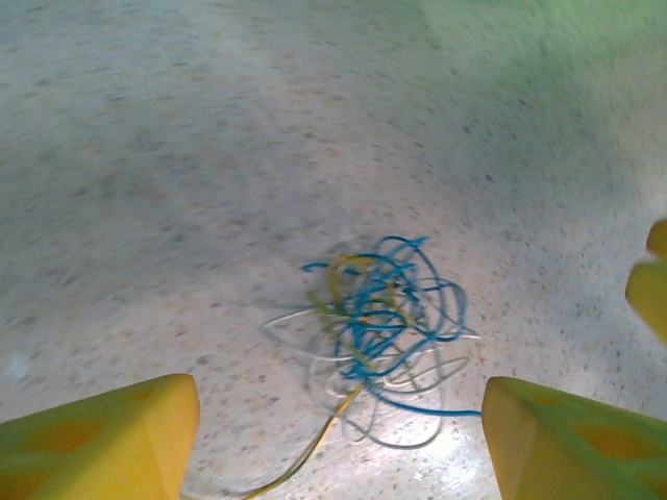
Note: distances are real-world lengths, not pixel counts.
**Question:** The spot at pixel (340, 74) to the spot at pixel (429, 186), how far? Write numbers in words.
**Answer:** seventy-nine millimetres

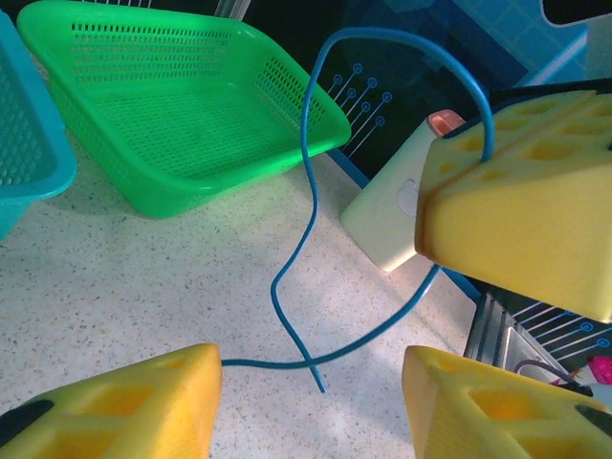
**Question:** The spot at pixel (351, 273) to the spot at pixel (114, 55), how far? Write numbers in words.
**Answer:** four hundred eleven millimetres

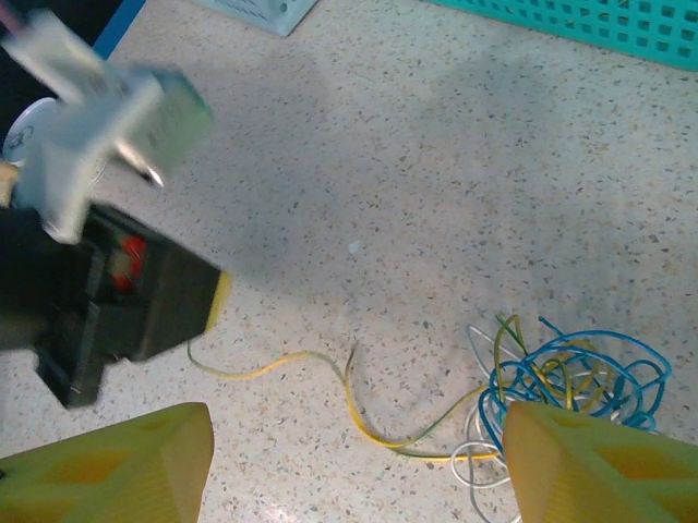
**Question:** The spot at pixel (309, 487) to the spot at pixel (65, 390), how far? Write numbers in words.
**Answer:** one hundred forty-two millimetres

